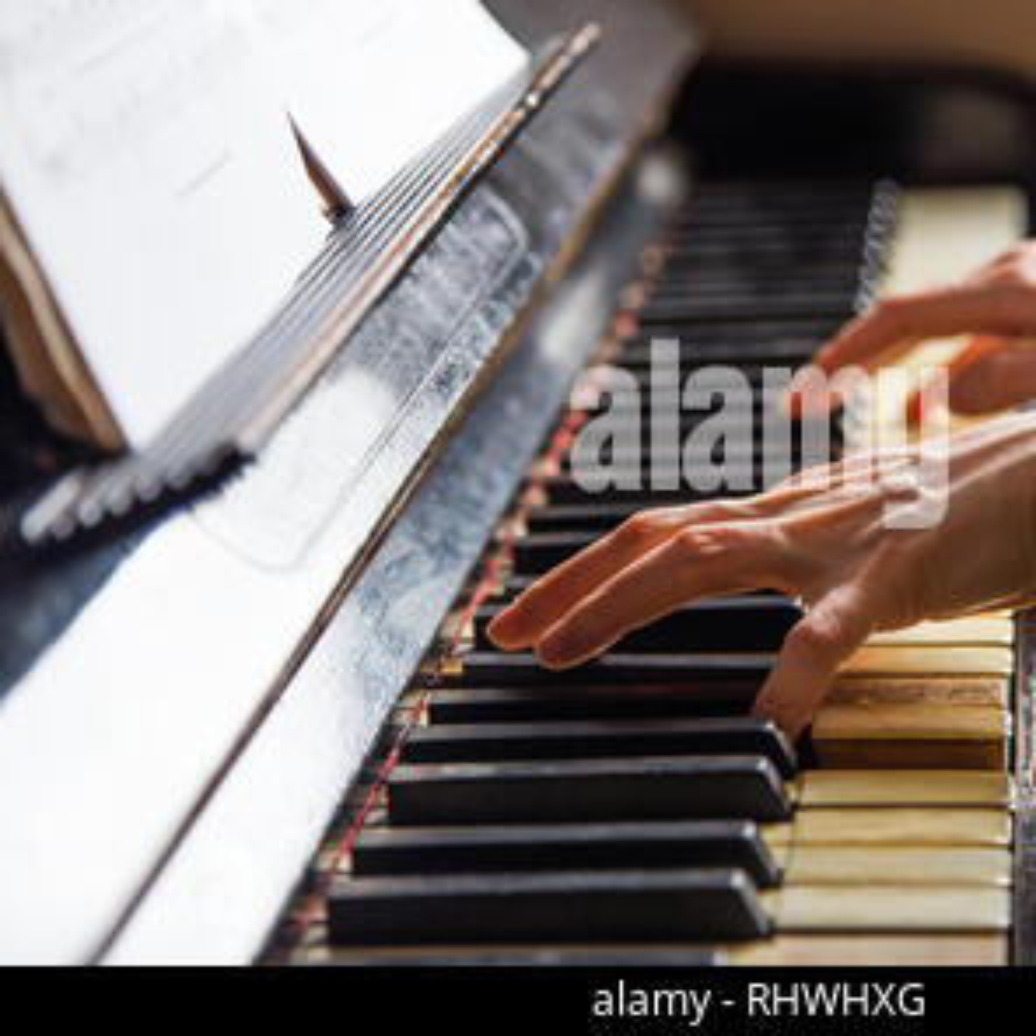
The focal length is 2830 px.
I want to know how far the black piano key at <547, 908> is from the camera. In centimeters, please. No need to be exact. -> approx. 61 cm
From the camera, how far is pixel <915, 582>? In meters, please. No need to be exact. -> approx. 0.70 m
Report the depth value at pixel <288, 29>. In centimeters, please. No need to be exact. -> approx. 77 cm
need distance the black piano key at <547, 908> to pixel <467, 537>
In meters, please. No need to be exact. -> approx. 0.18 m
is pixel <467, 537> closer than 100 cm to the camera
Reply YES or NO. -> YES
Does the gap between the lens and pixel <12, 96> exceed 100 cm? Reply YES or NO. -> NO
